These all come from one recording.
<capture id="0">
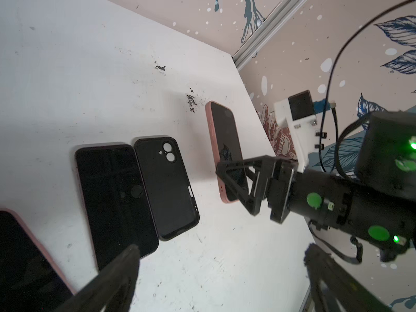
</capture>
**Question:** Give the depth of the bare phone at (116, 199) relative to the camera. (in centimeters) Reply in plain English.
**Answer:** The bare phone at (116, 199) is at a depth of 23.9 cm.

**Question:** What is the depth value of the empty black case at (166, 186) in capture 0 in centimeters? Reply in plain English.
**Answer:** The camera depth at the empty black case at (166, 186) in capture 0 is 29.0 cm.

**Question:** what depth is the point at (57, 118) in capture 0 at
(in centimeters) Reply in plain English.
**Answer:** The distance from the camera to the point at (57, 118) in capture 0 is 23.9 cm.

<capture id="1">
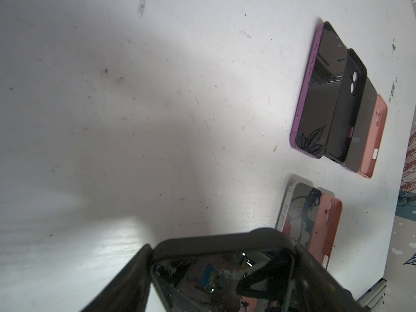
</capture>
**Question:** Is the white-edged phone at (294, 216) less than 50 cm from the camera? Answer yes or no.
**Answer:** yes

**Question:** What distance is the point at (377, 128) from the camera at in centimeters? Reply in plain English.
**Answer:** In camera coordinates, the point at (377, 128) has a depth of 34.7 cm.

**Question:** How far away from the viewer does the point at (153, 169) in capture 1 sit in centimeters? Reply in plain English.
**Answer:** The depth of the point at (153, 169) in capture 1 is 12.3 cm.

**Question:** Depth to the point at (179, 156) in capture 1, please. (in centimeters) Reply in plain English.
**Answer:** The point at (179, 156) in capture 1 is at a depth of 13.1 cm.

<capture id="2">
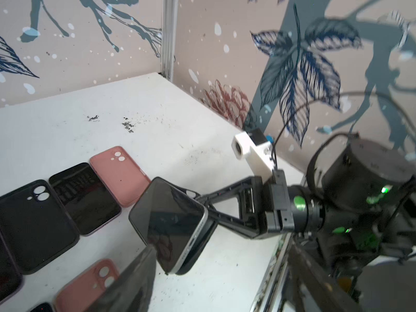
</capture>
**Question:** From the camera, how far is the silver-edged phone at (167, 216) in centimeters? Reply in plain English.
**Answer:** The distance from the camera to the silver-edged phone at (167, 216) is 21.1 cm.

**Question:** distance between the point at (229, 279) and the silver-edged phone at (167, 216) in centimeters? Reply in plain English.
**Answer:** As the crow flies, the point at (229, 279) to the silver-edged phone at (167, 216) is 20.6 cm.

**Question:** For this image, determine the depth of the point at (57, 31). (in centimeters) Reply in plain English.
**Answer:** Relative to the camera, the point at (57, 31) sits at a depth of 49.1 cm.

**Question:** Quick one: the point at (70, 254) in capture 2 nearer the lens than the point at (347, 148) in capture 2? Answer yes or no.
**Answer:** no

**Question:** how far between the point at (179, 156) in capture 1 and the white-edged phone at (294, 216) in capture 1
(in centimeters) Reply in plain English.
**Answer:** The actual distance between the point at (179, 156) in capture 1 and the white-edged phone at (294, 216) in capture 1 is close to 16.0 cm.

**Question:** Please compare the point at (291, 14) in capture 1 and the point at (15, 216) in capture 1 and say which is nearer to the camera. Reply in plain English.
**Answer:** Of the point at (291, 14) in capture 1 and the point at (15, 216) in capture 1, the lower depth value goes to the point at (15, 216) in capture 1.

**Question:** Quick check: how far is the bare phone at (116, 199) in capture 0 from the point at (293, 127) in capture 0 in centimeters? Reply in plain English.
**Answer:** Between the bare phone at (116, 199) in capture 0 and the point at (293, 127) in capture 0, the distance is 24.1 cm.

